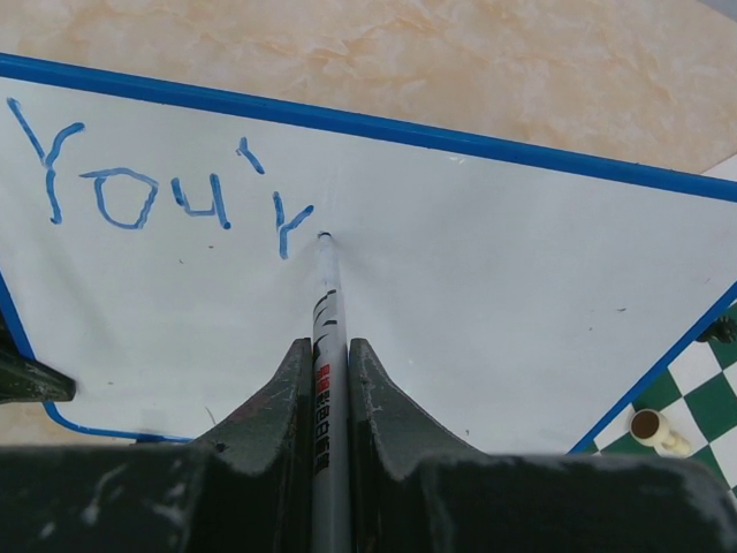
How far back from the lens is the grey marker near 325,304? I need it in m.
I'd say 0.15 m.

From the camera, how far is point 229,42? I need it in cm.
Close to 33 cm.

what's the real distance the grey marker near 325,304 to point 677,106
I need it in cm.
Around 36 cm.

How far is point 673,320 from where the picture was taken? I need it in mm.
Point 673,320 sits about 211 mm away.

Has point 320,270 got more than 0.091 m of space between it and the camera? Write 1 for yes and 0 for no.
1

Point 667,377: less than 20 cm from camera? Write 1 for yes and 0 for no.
0

